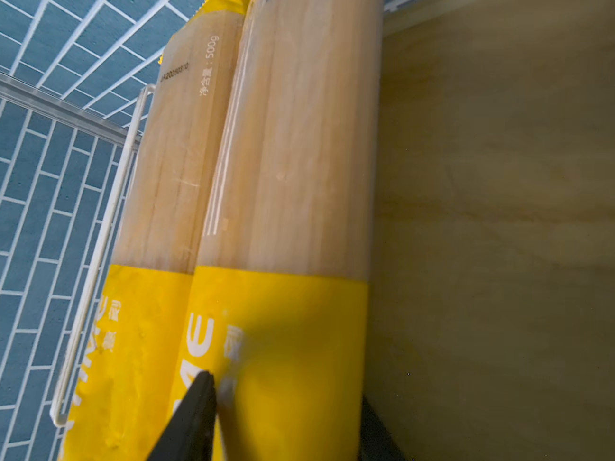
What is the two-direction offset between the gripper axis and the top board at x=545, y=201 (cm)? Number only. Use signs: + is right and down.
(+7.2, -5.1)

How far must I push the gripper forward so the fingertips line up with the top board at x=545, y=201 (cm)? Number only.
1.2

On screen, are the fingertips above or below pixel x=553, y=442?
above

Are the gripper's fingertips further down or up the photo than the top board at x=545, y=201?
down

